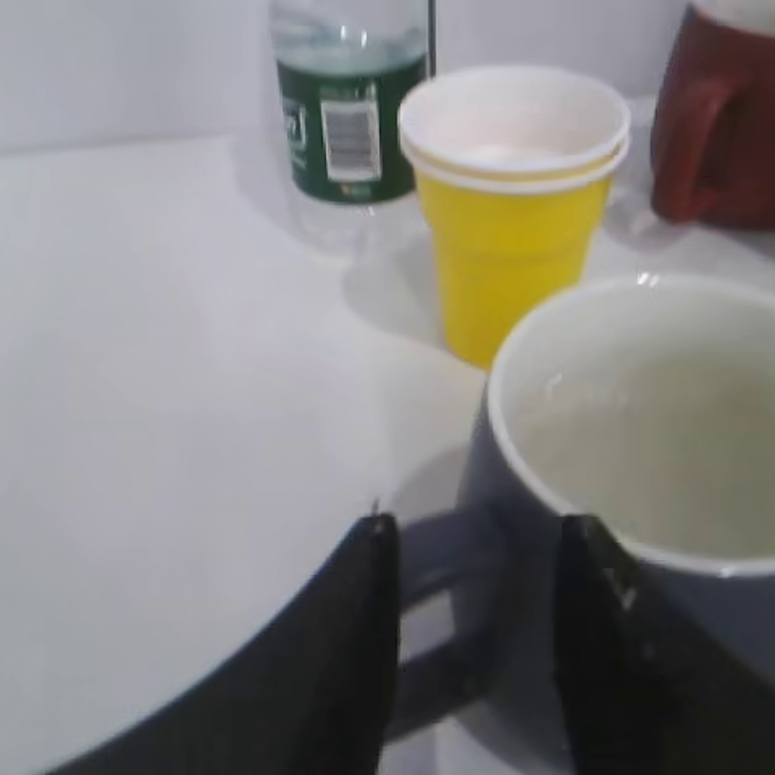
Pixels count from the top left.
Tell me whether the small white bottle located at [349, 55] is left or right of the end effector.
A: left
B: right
A
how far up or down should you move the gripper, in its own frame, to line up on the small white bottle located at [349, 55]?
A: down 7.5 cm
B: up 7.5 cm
B
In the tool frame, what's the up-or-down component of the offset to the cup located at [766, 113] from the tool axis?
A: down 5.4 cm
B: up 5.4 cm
B
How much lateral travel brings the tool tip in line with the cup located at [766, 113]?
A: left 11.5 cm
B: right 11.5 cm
B
